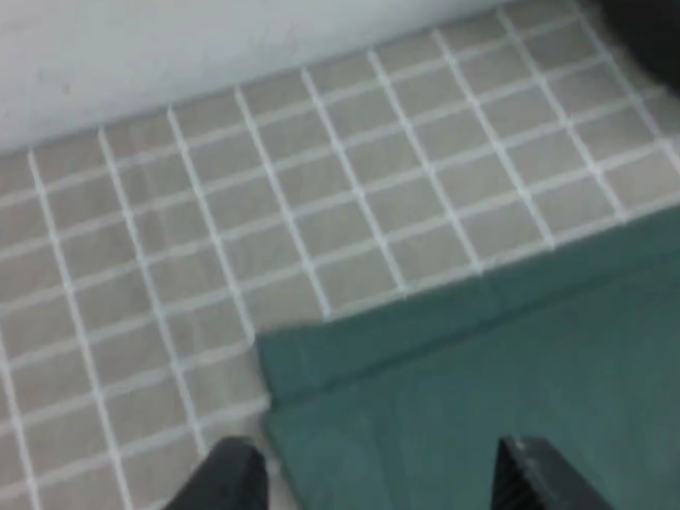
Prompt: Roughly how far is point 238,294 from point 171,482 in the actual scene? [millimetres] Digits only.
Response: 118

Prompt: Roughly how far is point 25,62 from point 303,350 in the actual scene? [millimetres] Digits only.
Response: 240

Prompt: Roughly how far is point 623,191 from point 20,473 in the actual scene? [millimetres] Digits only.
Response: 393

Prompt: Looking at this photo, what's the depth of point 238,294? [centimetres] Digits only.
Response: 57

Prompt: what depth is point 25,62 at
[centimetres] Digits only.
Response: 57

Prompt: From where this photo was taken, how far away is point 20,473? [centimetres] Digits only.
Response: 53

